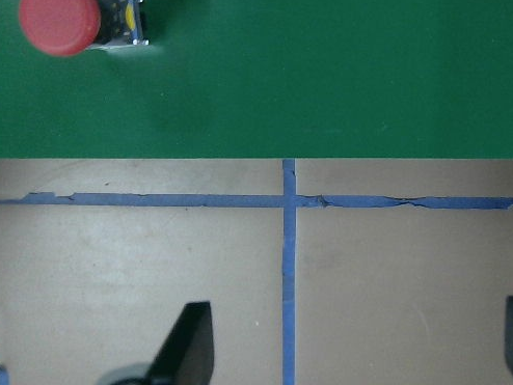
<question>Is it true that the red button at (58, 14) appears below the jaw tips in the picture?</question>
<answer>no</answer>
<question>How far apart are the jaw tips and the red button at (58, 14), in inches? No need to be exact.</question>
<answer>approx. 8 in</answer>
